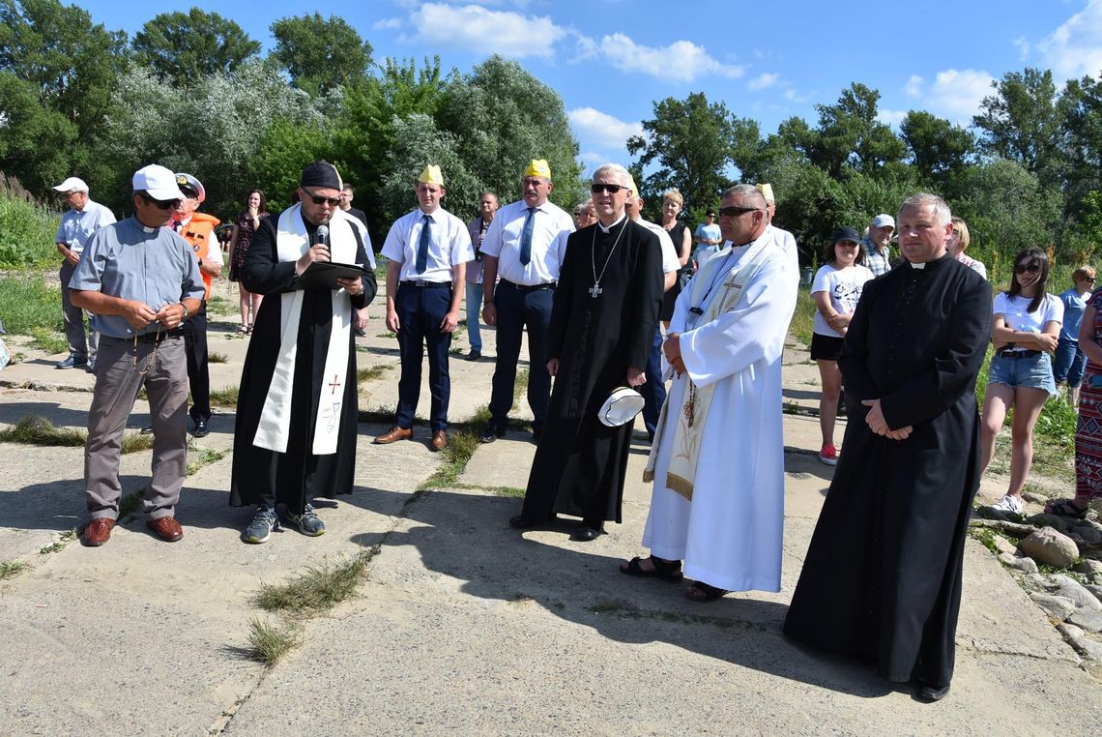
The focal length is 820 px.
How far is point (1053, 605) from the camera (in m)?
4.320
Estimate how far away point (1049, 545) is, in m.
4.961
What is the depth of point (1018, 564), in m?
4.871
